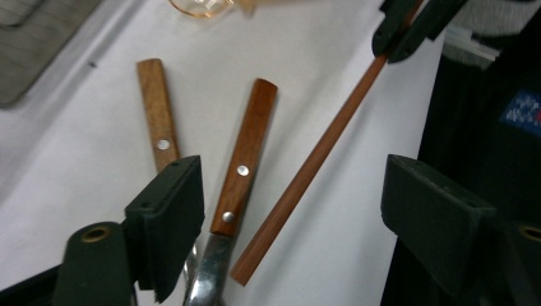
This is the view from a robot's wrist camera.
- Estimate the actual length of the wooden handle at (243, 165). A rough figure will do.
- 4 inches
